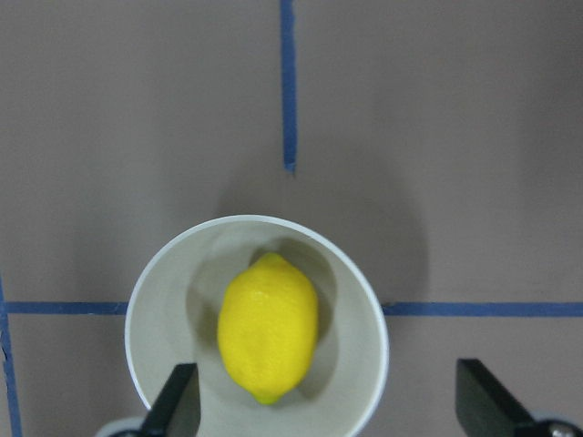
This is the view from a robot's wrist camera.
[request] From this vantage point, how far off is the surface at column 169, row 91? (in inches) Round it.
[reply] 12 inches
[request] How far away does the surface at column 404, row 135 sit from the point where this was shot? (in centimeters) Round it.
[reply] 28 centimeters
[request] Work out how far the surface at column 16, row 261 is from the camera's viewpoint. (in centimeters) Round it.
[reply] 33 centimeters
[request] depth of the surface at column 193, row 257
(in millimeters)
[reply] 265 millimeters
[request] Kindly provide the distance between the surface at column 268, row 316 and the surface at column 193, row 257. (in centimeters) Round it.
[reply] 6 centimeters
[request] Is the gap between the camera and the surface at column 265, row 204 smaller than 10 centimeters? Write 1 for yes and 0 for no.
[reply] 0
